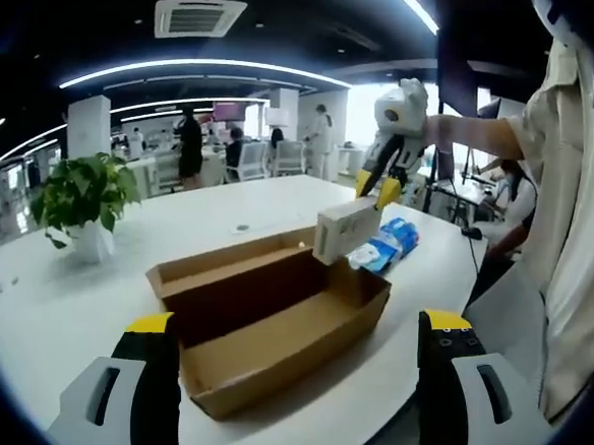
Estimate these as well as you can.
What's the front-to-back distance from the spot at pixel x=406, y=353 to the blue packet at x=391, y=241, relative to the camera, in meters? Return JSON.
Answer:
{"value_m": 0.26}
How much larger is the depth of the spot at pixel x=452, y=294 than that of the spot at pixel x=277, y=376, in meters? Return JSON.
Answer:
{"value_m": 0.18}
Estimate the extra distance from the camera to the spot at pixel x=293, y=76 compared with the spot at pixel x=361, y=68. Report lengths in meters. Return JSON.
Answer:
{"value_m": 1.03}
